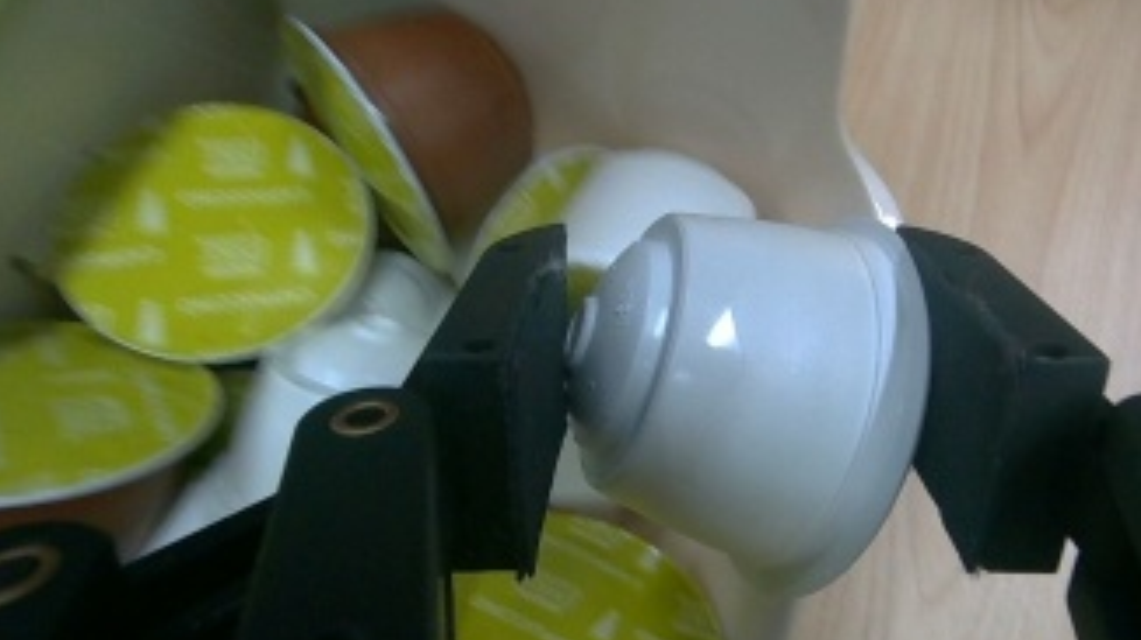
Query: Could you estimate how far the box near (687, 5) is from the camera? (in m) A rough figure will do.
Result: It's roughly 0.13m from the lens.
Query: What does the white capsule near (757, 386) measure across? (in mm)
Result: Looks like 42mm.
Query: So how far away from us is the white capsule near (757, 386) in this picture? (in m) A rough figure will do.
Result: The white capsule near (757, 386) sits about 0.08m away.
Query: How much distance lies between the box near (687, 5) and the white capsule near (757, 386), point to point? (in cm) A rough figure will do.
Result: It comes to 8cm.
